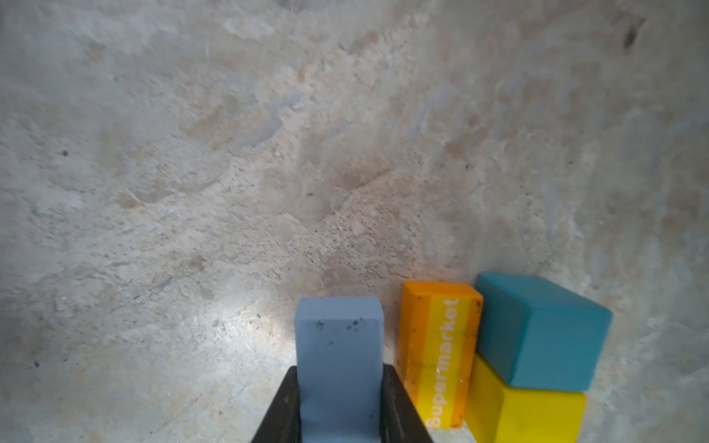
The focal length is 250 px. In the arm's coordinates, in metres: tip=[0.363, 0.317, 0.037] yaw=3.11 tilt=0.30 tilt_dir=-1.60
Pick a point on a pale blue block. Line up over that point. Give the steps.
Pale blue block: at (339, 337)
Where the gripper would land: (338, 381)
Gap right in the picture ~ 0.000 m
Gap up in the picture ~ 0.022 m
Picture right, in the arm's axes = (cos(yaw), sin(yaw)) = (cos(3.11), sin(3.11)) = (-1.000, 0.032)
Picture up, in the arm's axes = (-sin(yaw), cos(yaw)) = (-0.032, -1.000)
Move = gap right * picture right + gap up * picture up = 0.000 * (-1.000, 0.032) + 0.022 * (-0.032, -1.000) = (-0.001, -0.022) m
New position = tip + move = (0.363, 0.317) + (-0.001, -0.022) = (0.362, 0.295) m
Distance to move = sqrt((-0.001)**2 + (-0.022)**2) = 0.022 m
Already lined up (within 0.02 m)? 0.022 >= 0.02, so no
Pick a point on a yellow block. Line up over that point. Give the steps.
Yellow block: at (529, 414)
Where the gripper would land: (338, 381)
Gap right in the picture ~ 0.067 m
Gap up in the picture ~ -0.006 m
Picture right, in the arm's axes = (cos(yaw), sin(yaw)) = (cos(3.11), sin(3.11)) = (-1.000, 0.032)
Picture up, in the arm's axes = (-sin(yaw), cos(yaw)) = (-0.032, -1.000)
Move = gap right * picture right + gap up * picture up = 0.067 * (-1.000, 0.032) + (-0.006) * (-0.032, -1.000) = (-0.067, 0.008) m
New position = tip + move = (0.363, 0.317) + (-0.067, 0.008) = (0.296, 0.325) m
Distance to move = sqrt((-0.067)**2 + 0.008**2) = 0.067 m
Already lined up (within 0.02 m)? 0.067 >= 0.02, so no
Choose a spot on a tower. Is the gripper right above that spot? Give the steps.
Tower: at (495, 367)
Where the gripper would land: (338, 381)
Gap right in the picture ~ 0.058 m
Gap up in the picture ~ 0.006 m
Picture right, in the arm's axes = (cos(yaw), sin(yaw)) = (cos(3.11), sin(3.11)) = (-1.000, 0.032)
Picture up, in the arm's axes = (-sin(yaw), cos(yaw)) = (-0.032, -1.000)
Move = gap right * picture right + gap up * picture up = 0.058 * (-1.000, 0.032) + 0.006 * (-0.032, -1.000) = (-0.058, -0.004) m
New position = tip + move = (0.363, 0.317) + (-0.058, -0.004) = (0.305, 0.313) m
Distance to move = sqrt((-0.058)**2 + (-0.004)**2) = 0.058 m
Lined up (within 0.02 m)? 0.058 >= 0.02, so no
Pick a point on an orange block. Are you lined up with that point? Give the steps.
Orange block: at (441, 344)
Where the gripper would land: (338, 381)
Gap right in the picture ~ 0.041 m
Gap up in the picture ~ 0.010 m
Picture right, in the arm's axes = (cos(yaw), sin(yaw)) = (cos(3.11), sin(3.11)) = (-1.000, 0.032)
Picture up, in the arm's axes = (-sin(yaw), cos(yaw)) = (-0.032, -1.000)
Move = gap right * picture right + gap up * picture up = 0.041 * (-1.000, 0.032) + 0.010 * (-0.032, -1.000) = (-0.041, -0.009) m
New position = tip + move = (0.363, 0.317) + (-0.041, -0.009) = (0.322, 0.308) m
Distance to move = sqrt((-0.041)**2 + (-0.009)**2) = 0.042 m
Lined up (within 0.02 m)? 0.042 >= 0.02, so no
